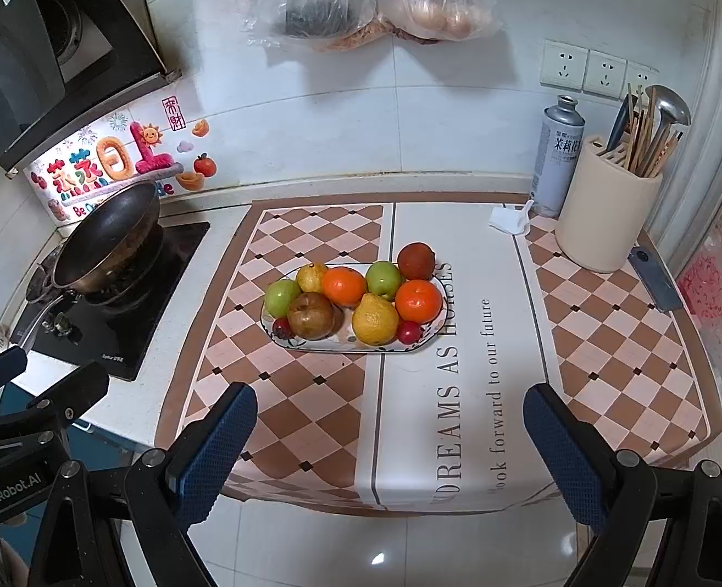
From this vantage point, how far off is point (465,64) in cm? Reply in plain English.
Its depth is about 47.2 cm.
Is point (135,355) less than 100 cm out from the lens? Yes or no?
Yes.
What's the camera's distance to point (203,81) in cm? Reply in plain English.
52.8 cm from the camera.
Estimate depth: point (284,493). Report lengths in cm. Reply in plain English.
About 44.3 cm.
